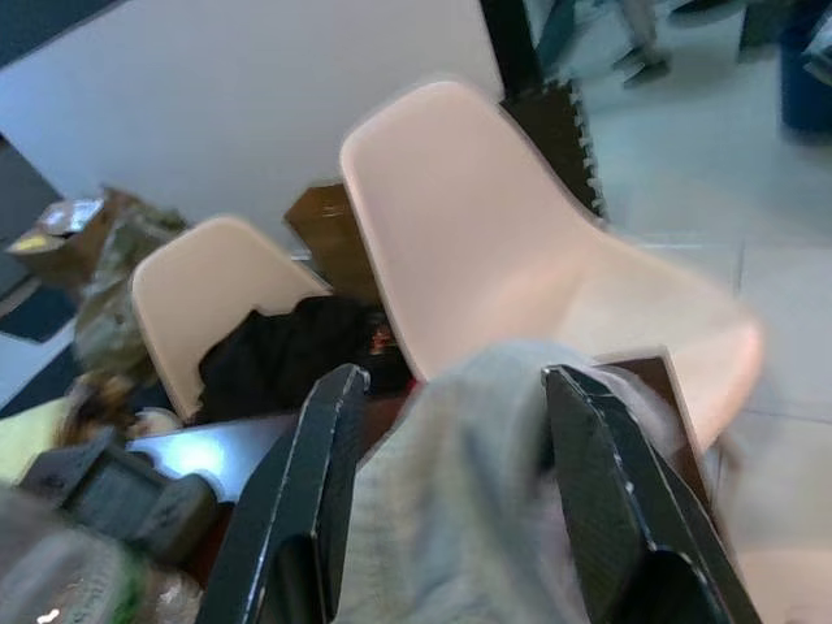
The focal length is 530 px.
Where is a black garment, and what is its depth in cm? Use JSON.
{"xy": [267, 364], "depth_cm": 84.3}
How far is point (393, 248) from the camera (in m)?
0.786
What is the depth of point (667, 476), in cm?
7.7
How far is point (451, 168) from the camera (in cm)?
81.1
